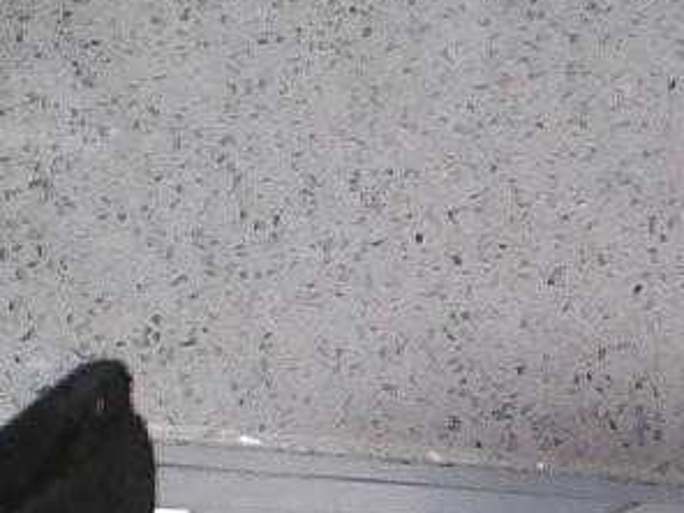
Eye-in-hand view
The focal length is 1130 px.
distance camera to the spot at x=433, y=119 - 27.2 centimeters
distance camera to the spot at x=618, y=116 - 27.0 centimeters
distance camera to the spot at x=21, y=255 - 26.6 centimeters
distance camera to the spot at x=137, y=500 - 11.7 centimeters
